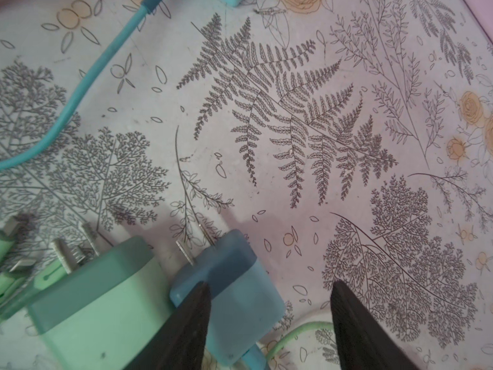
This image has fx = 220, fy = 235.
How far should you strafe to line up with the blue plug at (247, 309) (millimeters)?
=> 10 millimeters to the left.
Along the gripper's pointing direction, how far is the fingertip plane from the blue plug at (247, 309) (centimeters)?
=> 0.5 centimeters.
